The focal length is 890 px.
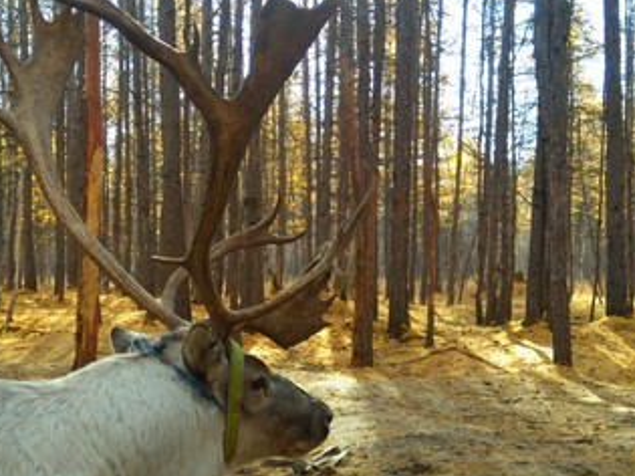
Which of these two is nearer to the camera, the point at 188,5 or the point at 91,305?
the point at 91,305

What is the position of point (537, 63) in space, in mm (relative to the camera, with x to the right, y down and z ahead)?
(4111, -3246, 17119)

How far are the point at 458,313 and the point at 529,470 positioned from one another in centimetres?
1744

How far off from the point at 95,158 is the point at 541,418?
5.21m

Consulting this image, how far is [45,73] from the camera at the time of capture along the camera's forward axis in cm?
495

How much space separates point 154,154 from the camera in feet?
88.5

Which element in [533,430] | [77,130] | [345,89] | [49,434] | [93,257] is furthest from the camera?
[77,130]

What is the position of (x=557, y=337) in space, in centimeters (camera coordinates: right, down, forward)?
(334, 141, 1247)

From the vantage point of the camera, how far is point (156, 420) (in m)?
3.51

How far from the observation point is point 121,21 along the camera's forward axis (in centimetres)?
364

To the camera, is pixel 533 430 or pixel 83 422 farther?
pixel 533 430

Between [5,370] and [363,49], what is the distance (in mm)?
8574

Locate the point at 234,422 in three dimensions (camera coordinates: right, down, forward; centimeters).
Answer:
(-36, 80, 379)

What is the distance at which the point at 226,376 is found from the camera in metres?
3.84

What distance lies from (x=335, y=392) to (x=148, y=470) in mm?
6019

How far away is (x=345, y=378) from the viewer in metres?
10.8

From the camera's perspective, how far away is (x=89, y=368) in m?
3.74

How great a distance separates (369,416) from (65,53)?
4274 millimetres

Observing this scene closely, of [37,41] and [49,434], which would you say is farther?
[37,41]

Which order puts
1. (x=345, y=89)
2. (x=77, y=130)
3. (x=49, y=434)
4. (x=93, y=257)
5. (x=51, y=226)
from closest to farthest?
(x=49, y=434) < (x=93, y=257) < (x=345, y=89) < (x=77, y=130) < (x=51, y=226)

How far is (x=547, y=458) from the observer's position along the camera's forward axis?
21.0 ft

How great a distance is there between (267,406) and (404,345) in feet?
34.6

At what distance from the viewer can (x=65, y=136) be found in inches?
924
